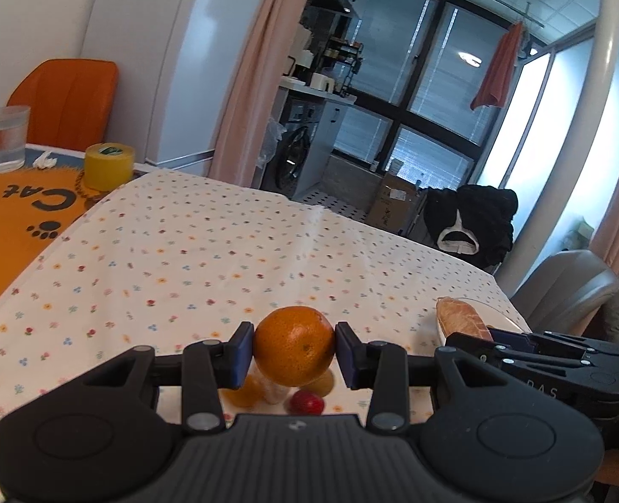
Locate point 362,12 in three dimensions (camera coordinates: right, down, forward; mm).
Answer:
(481, -2061, 2124)

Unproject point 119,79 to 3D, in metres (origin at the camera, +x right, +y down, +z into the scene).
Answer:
(-0.602, -0.556, 0.765)

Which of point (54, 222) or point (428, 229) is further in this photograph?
point (428, 229)

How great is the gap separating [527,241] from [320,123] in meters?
1.580

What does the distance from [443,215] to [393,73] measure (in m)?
1.910

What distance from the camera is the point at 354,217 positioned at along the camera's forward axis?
8.709 ft

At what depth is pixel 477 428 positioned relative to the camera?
5.2 cm

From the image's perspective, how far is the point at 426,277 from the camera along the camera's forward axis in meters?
0.482

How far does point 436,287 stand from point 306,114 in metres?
1.595

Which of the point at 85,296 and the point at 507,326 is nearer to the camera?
the point at 85,296

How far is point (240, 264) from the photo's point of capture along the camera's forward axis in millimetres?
344

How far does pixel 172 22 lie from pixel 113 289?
33.30 inches

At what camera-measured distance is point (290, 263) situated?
36.7 centimetres

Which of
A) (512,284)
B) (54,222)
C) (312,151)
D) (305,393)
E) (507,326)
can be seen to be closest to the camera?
(305,393)

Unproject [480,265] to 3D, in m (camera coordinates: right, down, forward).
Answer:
(0.717, 0.058, 1.183)

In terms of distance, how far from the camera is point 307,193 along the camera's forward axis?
2691 millimetres

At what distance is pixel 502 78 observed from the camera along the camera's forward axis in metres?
1.548

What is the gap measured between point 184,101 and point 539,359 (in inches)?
40.07

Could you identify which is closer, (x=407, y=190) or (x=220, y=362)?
(x=220, y=362)

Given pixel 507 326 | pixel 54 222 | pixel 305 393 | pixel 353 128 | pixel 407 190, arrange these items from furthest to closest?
pixel 353 128, pixel 407 190, pixel 507 326, pixel 54 222, pixel 305 393

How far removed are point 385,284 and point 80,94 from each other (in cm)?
102.0

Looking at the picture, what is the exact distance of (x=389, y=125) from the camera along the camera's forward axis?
103.11 inches

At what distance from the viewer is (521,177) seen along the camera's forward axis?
1504 mm
